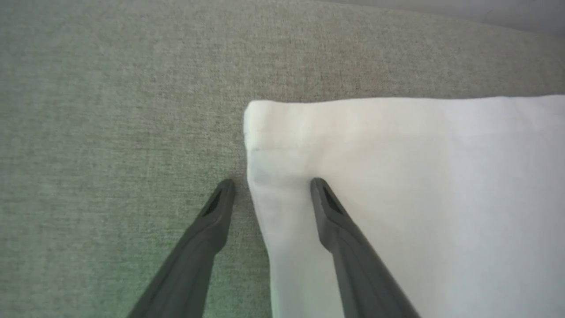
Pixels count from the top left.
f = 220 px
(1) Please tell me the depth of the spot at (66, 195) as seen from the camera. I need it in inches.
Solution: 3.9 in
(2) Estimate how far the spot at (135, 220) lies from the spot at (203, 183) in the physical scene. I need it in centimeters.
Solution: 3.4 cm
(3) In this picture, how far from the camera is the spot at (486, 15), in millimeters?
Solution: 204 mm
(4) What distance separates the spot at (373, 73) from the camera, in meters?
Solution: 0.133 m
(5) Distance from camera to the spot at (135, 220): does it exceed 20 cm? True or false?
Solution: false
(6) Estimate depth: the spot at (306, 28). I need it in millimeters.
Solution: 133 mm
